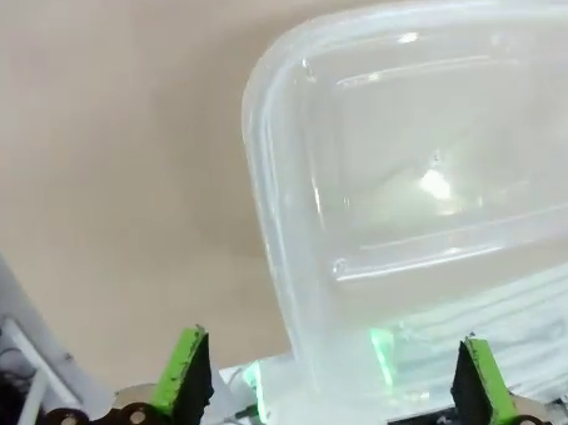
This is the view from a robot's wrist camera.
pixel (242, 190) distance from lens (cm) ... 28.5
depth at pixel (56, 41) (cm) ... 21.6
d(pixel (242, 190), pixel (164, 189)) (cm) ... 4.9
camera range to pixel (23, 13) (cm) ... 20.2
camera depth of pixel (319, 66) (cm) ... 24.7
